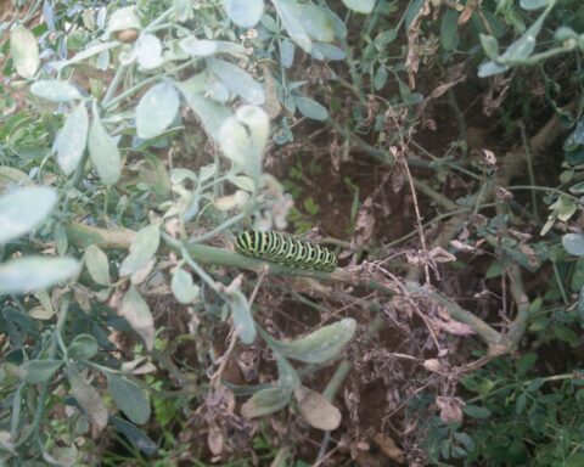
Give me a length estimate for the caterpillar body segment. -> Approximately 4.3 centimetres.
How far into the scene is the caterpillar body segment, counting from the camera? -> Around 42.0 centimetres.
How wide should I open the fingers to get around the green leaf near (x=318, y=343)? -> I'd put it at 1.1 centimetres.
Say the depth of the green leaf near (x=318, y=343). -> Roughly 32.9 centimetres.
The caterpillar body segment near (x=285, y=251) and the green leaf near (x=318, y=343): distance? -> About 9.6 centimetres apart.
